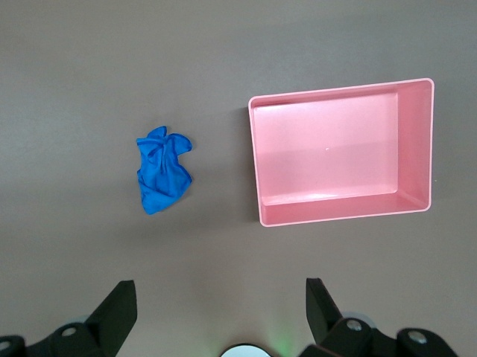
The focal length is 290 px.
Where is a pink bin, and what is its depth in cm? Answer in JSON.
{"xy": [341, 152], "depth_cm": 61.1}
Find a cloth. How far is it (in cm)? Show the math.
Pixel: (162, 178)
Edge pixels: (163, 126), (165, 207)
Size in the image = √((165 − 163)² + (207 − 126)²) = 81 px
Physical size ≈ 17.4 cm
Depth = focal length × physical size / size in the image = 290 × 17.4 / 81 = 62.3 cm
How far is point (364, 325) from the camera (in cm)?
10.4
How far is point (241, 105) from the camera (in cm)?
59.5
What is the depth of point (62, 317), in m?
0.712
